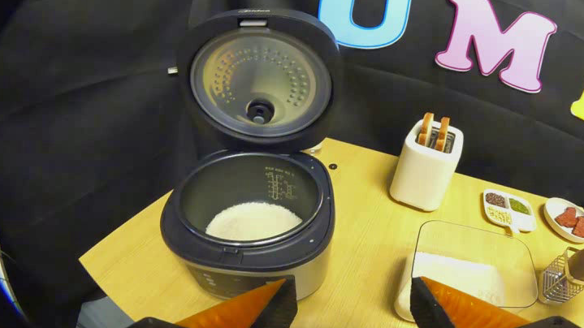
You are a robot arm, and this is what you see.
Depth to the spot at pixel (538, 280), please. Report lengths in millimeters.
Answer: 279 mm.
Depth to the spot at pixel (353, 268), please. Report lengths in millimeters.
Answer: 403 mm.
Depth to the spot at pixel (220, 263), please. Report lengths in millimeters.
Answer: 257 mm.
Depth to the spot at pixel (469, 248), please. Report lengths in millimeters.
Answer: 351 mm.
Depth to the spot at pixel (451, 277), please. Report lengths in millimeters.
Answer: 333 mm.
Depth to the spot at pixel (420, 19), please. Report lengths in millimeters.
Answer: 567 mm.
